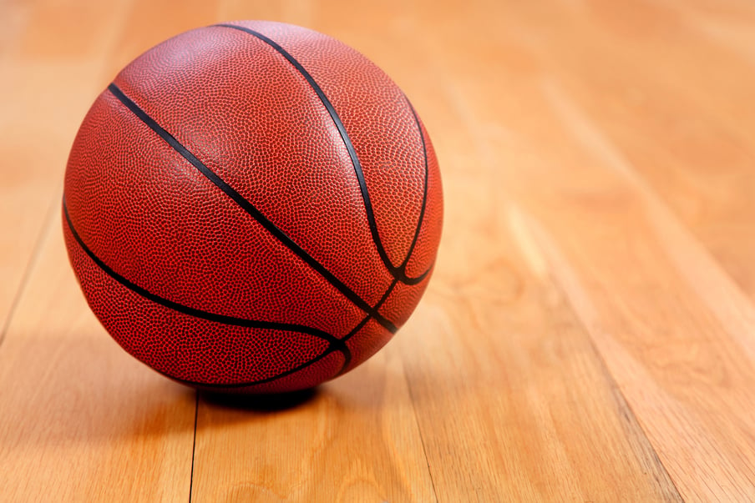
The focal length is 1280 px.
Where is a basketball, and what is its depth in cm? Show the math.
Position in the image: (252, 208)
Endpoints: (65, 188), (439, 228)
Apparent size = √((439 − 65)² + (228 − 188)²) = 376 px
True size ≈ 24.0 cm
Distance = focal length × true size / apparent size = 1280 × 24.0 / 376 = 81.7 cm
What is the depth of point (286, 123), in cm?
80.5
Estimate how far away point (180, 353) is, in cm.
82.9
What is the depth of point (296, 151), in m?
0.800
